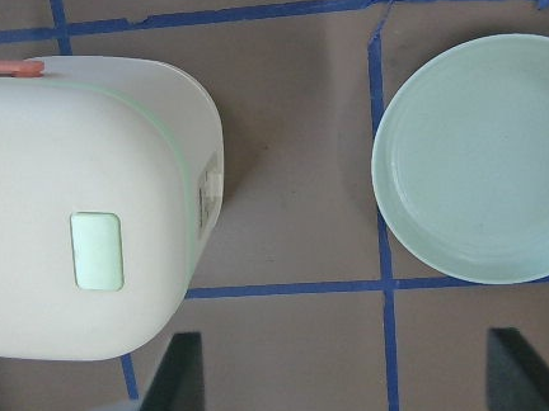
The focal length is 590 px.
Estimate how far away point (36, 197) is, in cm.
30.2
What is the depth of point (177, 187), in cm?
31.9
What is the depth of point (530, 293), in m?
0.50
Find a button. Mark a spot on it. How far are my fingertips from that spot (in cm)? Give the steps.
Where the fingertips would meet: at (343, 357), depth ≈ 16.0 cm
Button: at (94, 230), depth ≈ 30.5 cm
Forward = object depth − fingertip depth = 30.5 − 16.0 = 14.5 cm
Right of the fingertips ≈ -11.9 cm
Down from the fingertips ≈ -1.1 cm
Total distance = √(forward² + right² + down²) = √(14.5² + (-11.9)² + (-1.1)²) = 18.8 cm
